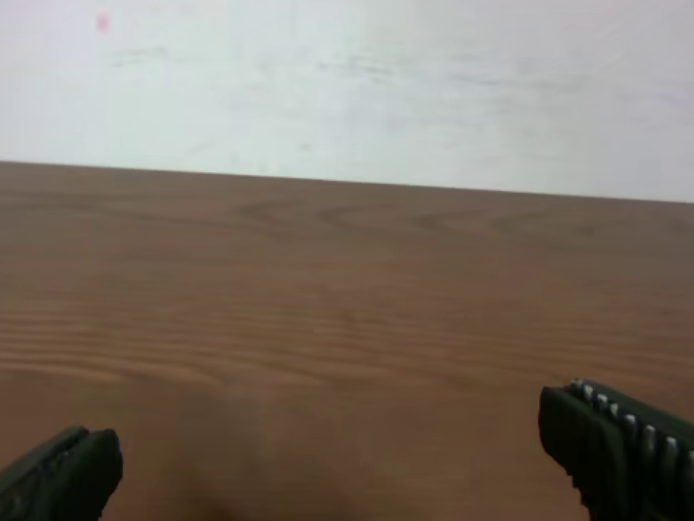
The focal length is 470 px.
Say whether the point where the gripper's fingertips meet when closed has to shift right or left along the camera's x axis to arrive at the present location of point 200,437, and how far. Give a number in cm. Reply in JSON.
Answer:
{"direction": "left", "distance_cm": 8.1}

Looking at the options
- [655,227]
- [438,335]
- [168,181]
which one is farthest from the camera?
[655,227]

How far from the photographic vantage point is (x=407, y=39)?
0.537 meters

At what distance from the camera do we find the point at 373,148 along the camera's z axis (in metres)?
0.602

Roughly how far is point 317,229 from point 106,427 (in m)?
0.290

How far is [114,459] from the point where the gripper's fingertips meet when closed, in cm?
4.5

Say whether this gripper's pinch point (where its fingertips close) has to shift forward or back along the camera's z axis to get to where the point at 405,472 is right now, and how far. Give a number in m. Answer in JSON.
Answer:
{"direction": "forward", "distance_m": 0.183}

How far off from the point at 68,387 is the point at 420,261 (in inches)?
12.92

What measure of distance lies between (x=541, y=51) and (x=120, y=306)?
20.92 inches

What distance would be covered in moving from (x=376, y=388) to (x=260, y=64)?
39.4cm

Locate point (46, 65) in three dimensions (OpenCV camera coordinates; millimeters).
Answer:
(-342, -221, 516)

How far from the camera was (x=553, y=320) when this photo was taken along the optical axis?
0.438 meters

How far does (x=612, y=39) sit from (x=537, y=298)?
33.5 cm

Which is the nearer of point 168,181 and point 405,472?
point 405,472

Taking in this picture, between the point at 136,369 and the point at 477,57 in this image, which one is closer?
the point at 136,369

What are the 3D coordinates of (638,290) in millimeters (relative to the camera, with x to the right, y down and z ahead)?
(314, 32, 515)

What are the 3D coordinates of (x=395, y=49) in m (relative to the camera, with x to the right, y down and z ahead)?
(0.055, -0.242, 0.541)

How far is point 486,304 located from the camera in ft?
1.444

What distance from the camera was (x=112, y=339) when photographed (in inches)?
12.64

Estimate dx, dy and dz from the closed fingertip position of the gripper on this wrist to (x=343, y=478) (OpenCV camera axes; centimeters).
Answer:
(0.2, 9.1, 17.3)

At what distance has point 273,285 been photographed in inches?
15.87

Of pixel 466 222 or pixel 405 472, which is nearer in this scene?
pixel 405 472

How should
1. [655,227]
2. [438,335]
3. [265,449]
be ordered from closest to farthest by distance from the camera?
[265,449]
[438,335]
[655,227]

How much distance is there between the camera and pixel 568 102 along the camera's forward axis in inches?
23.39

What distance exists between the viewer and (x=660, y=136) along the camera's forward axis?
0.629 metres

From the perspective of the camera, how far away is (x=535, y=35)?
1.794 feet

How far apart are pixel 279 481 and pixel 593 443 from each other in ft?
0.711
